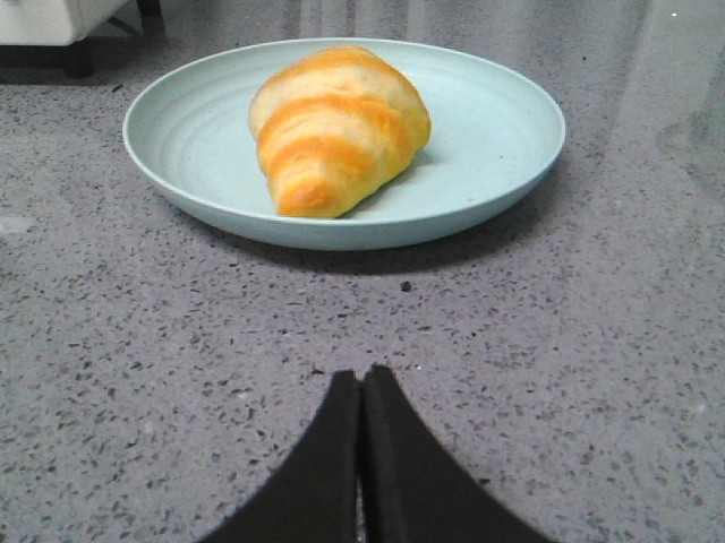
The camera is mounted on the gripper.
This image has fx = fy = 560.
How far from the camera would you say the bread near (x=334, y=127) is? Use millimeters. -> 226 millimeters.
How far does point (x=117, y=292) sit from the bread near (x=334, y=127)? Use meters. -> Just about 0.104 meters.
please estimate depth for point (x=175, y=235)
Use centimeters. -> Roughly 22.6 centimeters from the viewpoint.
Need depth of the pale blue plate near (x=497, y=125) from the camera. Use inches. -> It's roughly 11.7 inches from the lens.
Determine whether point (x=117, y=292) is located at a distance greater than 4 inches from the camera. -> yep
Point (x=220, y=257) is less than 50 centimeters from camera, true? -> yep
